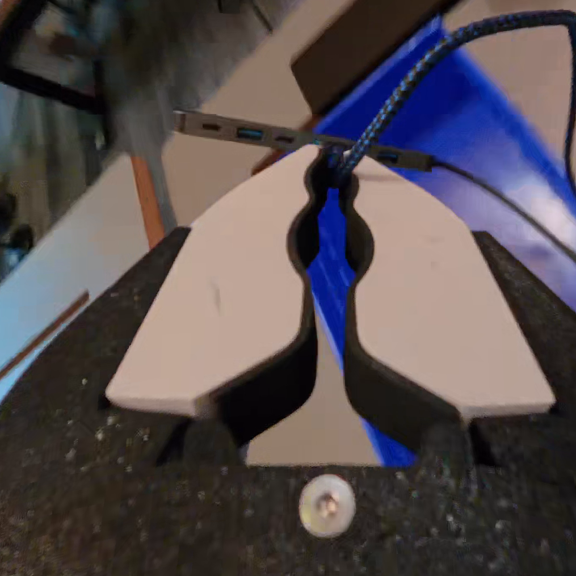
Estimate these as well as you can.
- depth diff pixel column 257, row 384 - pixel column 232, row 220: -0.025 meters
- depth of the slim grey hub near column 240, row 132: 0.149 meters
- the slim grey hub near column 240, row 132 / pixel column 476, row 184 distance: 0.320 meters
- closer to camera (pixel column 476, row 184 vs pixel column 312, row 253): pixel column 312, row 253
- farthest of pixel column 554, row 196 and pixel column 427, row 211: pixel column 554, row 196
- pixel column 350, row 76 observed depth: 0.497 meters
